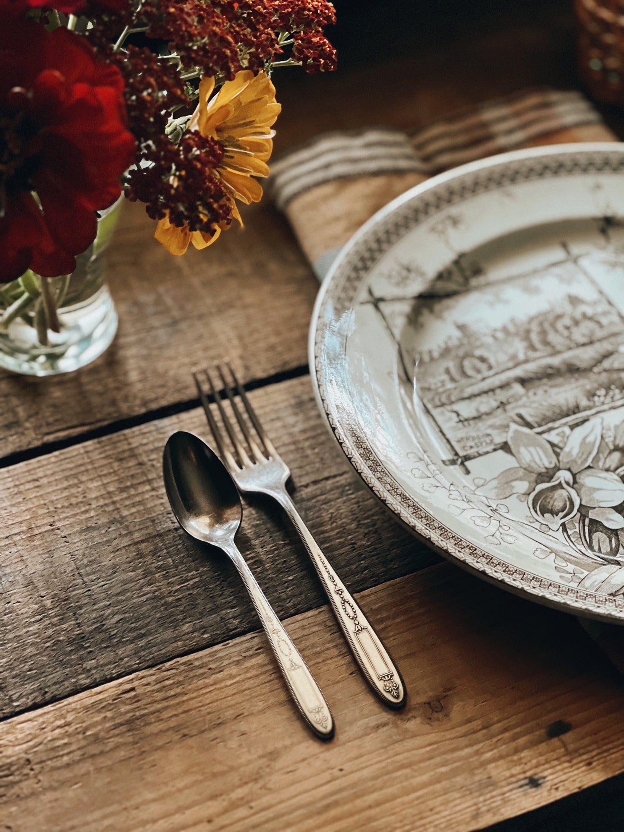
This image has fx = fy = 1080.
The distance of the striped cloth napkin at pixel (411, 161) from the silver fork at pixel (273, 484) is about 0.24 meters.
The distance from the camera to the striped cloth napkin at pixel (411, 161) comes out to 0.60 meters.
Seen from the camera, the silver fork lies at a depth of 0.45 meters.
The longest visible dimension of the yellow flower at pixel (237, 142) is 0.07 meters.
